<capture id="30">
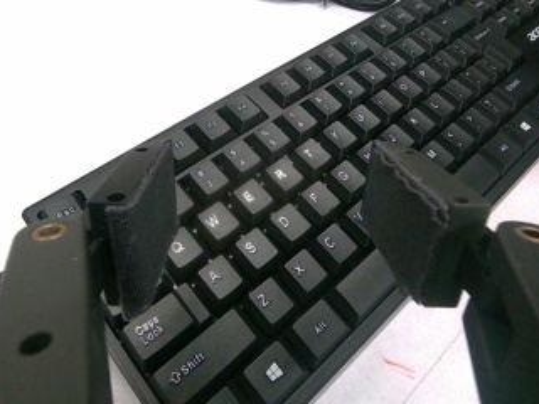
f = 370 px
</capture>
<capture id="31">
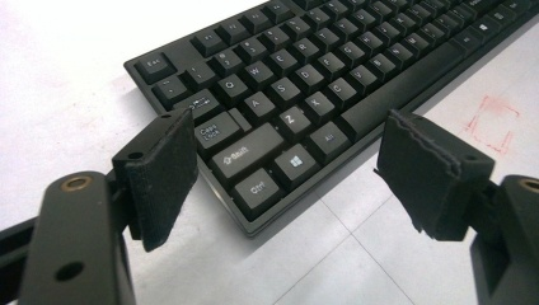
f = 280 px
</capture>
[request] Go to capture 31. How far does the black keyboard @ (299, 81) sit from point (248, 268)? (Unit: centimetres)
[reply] 10.7
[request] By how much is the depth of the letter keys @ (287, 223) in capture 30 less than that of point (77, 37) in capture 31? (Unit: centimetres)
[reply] 4.0
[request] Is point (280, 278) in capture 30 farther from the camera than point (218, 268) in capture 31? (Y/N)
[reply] Y
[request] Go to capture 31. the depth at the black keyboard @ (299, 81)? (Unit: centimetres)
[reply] 16.5
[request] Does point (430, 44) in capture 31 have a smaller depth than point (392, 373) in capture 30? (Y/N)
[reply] N
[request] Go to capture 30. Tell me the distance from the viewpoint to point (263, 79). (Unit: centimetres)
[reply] 19.7
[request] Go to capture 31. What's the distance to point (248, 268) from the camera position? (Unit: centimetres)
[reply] 12.9
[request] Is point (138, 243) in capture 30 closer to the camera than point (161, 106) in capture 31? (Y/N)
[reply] Y
